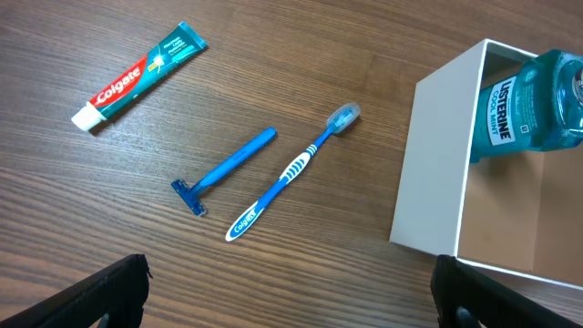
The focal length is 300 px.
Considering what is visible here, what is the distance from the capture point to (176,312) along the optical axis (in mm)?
275

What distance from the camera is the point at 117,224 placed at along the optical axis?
27.5 cm

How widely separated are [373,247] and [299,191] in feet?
0.326

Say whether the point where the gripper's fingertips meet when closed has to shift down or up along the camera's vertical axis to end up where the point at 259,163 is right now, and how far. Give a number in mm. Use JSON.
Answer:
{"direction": "up", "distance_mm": 35}

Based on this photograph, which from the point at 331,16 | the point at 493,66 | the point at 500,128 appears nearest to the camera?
the point at 500,128

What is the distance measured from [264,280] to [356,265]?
0.316ft

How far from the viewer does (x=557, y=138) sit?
203mm

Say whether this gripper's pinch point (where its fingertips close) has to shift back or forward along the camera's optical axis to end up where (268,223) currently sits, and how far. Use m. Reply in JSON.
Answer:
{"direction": "forward", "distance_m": 0.203}

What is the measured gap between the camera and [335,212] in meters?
0.311

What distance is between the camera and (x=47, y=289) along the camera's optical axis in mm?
260

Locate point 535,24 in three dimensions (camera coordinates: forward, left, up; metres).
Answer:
(0.383, -0.318, 0.184)

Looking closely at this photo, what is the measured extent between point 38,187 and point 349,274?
30.8 centimetres

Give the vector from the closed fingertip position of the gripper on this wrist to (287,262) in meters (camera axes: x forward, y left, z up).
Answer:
(0.202, 0.004, -0.065)

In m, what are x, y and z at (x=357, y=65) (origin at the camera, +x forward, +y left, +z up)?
(0.334, -0.074, 0.113)

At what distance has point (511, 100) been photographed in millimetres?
218

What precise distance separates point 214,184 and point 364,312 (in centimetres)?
20.2

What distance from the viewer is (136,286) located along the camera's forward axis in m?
0.089

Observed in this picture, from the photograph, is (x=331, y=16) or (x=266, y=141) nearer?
(x=266, y=141)

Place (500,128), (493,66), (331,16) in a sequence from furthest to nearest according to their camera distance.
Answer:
(331,16), (493,66), (500,128)

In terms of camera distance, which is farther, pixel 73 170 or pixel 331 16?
pixel 331 16

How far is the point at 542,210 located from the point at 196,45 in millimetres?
434

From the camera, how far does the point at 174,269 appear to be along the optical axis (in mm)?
279

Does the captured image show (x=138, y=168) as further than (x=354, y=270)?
No

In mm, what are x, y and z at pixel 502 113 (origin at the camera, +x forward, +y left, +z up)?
(225, -162, 40)

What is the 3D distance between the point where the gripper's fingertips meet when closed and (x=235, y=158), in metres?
0.201

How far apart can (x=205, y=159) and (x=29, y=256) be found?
0.174 m

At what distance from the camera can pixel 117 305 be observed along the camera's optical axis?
80mm
